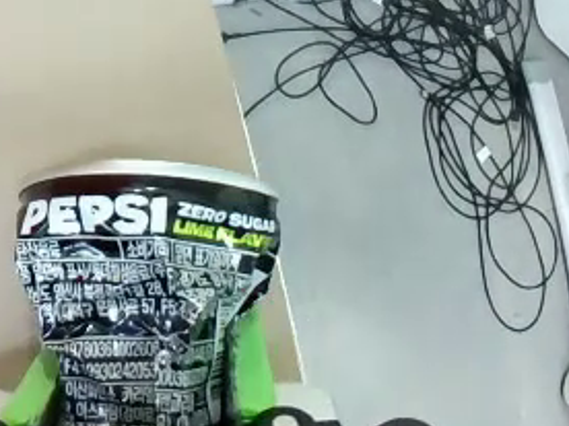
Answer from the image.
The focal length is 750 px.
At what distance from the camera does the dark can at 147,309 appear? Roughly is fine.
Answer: 12 cm.
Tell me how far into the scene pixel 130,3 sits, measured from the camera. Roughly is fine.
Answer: 17 cm.
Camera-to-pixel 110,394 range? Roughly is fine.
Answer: 12 cm.
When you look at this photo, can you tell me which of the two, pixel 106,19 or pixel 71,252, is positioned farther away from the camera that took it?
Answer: Pixel 106,19.
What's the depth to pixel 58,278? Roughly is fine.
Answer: 12 cm.
